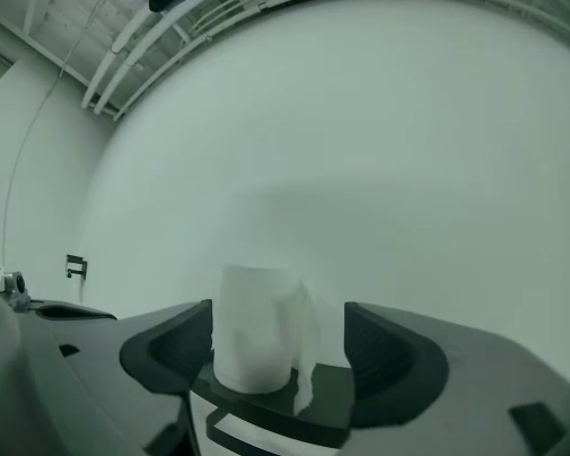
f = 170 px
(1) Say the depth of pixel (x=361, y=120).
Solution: around 7.6in
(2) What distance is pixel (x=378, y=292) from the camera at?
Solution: around 6.0in
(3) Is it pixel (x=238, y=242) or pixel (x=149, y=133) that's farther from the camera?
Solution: pixel (x=149, y=133)
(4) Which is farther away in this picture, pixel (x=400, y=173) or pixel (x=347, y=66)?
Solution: pixel (x=347, y=66)
